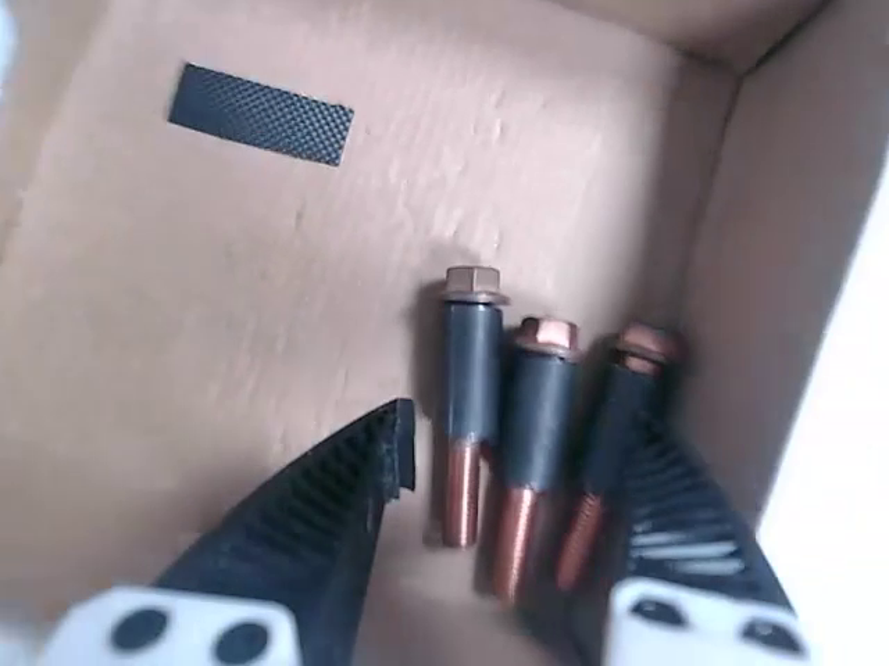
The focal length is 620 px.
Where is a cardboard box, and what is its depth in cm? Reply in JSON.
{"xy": [209, 333], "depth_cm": 17.2}
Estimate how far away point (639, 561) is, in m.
0.087
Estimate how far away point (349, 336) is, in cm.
17.4
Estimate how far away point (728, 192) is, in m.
0.170
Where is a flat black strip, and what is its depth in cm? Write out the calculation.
Location: (260, 114)
Edges: (173, 92), (346, 140)
Size in pixels = sqrt((346 - 173)^2 + (140 - 92)^2) = 180 px
True size ≈ 4.9 cm
Depth = focal length * true size / size in pixels = 620 * 4.9 / 180 = 16.9 cm
